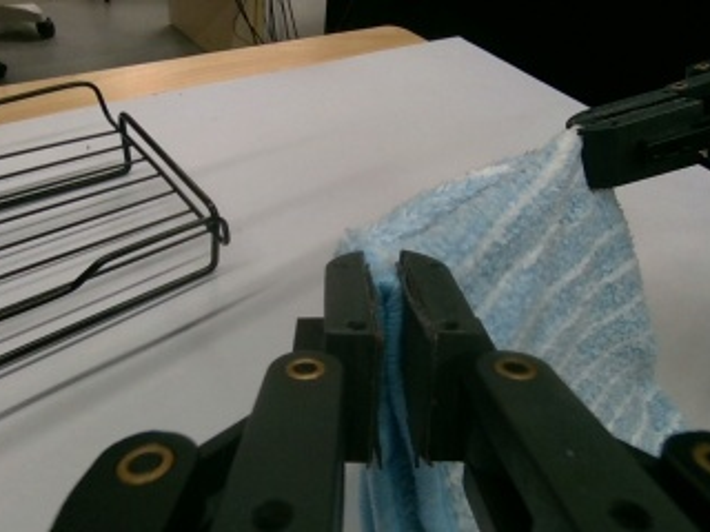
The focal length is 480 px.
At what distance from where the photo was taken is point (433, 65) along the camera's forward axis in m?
0.54

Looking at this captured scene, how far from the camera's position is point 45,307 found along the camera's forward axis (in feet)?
0.75

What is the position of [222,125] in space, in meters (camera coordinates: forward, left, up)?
(0.370, 0.103, 0.110)

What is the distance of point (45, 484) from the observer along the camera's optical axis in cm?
17.4

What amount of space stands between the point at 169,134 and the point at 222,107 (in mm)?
60

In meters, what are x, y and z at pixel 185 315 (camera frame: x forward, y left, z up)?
(0.241, 0.087, -0.025)

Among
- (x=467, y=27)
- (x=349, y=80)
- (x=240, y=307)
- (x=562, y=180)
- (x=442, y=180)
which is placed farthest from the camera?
(x=467, y=27)

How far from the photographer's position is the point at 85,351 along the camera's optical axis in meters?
0.21

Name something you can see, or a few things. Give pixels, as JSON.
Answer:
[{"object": "towel", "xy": [538, 275]}]

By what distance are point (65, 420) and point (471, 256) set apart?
17.9 centimetres

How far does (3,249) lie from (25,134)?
0.381 feet

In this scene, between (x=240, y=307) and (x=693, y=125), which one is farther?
(x=240, y=307)

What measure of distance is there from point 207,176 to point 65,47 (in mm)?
1737

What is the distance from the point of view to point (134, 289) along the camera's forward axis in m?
0.24

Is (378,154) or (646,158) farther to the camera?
(378,154)

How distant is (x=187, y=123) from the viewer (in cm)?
36.4

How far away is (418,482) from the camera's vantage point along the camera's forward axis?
0.286 feet

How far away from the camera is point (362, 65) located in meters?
0.50
